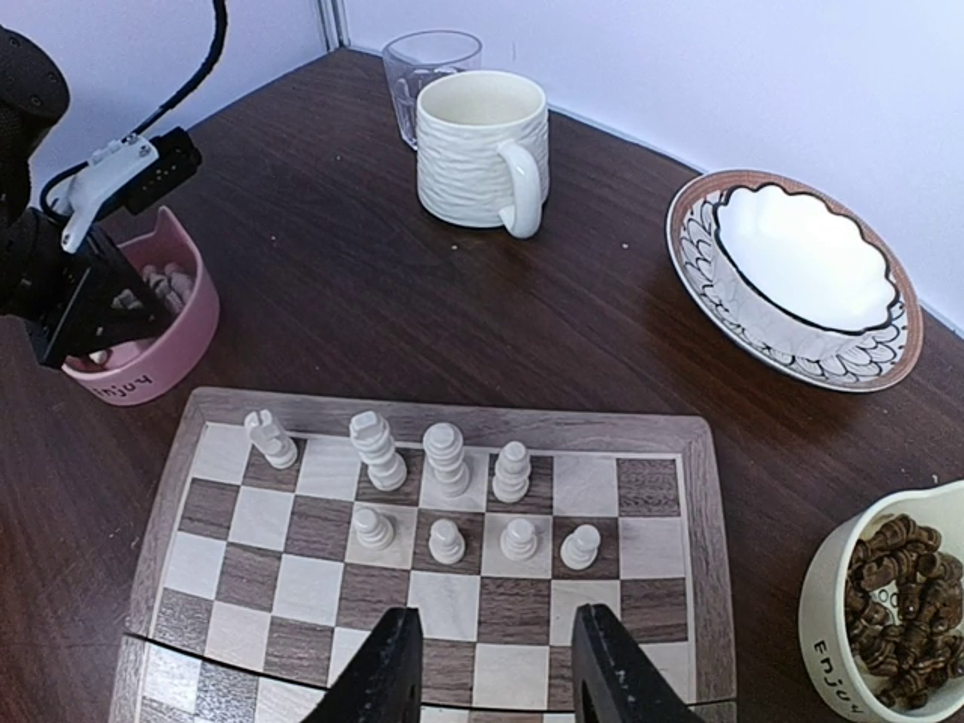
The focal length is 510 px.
- Camera distance of the cream mug, in inches?
- About 14.1 inches
- What does the cream mug measure across, in inches?
- About 3.5 inches
- I want to know how far the checkered wooden board near column 265, row 583 is from the camera. I need it in inches.
- About 8.0 inches
- need distance the cream mug near column 467, row 112 to the checkered wooden board near column 265, row 583
I need it in inches.
- About 13.4 inches
